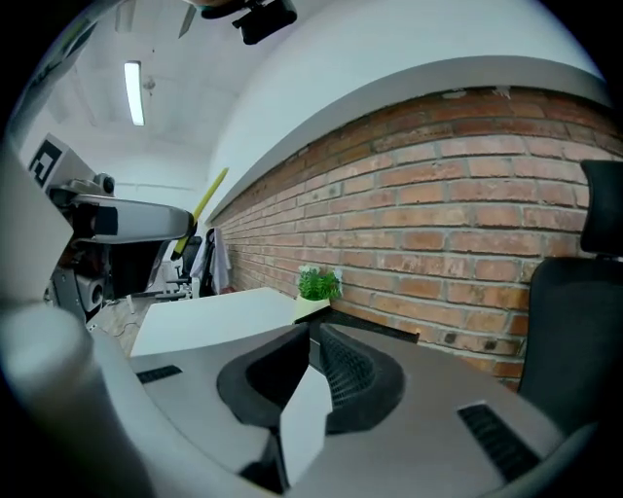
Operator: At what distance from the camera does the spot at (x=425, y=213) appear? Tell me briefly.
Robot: The depth is 31.2 centimetres.
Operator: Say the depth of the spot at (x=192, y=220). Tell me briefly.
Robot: 11.3 centimetres from the camera.
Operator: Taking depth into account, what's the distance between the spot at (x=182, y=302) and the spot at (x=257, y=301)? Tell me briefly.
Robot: Close to 39.0 centimetres.
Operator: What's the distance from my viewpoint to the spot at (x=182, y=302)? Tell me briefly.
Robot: Around 57.2 centimetres.
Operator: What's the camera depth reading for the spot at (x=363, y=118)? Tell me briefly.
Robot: The camera is 41.1 centimetres from the spot at (x=363, y=118).
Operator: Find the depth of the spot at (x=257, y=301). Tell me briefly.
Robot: That's 68.6 centimetres.
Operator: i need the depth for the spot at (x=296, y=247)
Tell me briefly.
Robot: It's roughly 68.6 centimetres from the lens.
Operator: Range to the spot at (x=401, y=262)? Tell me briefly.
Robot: I'd estimate 36.0 centimetres.
